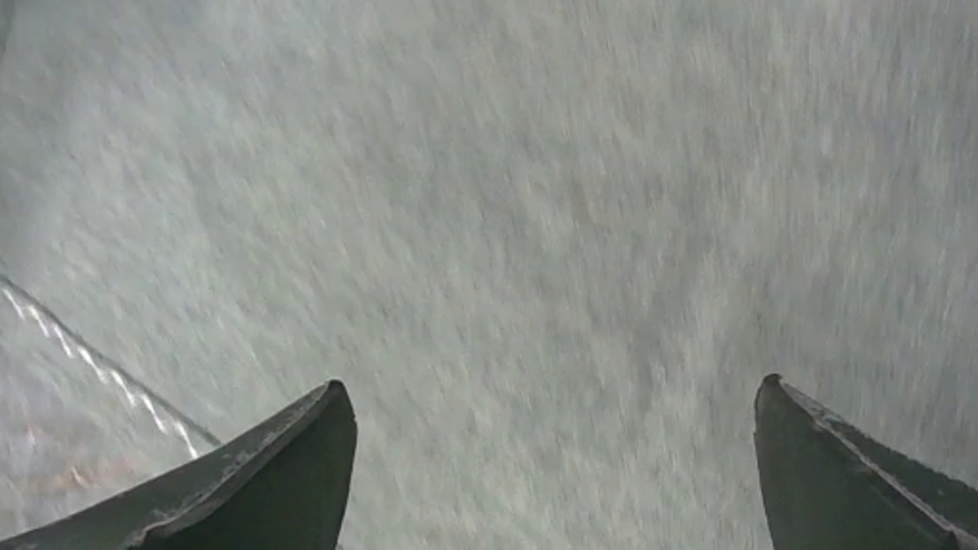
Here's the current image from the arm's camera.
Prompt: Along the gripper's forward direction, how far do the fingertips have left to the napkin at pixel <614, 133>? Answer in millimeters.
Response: 100 millimeters

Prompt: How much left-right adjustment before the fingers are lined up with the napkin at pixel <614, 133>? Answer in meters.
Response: right: 0.016 meters

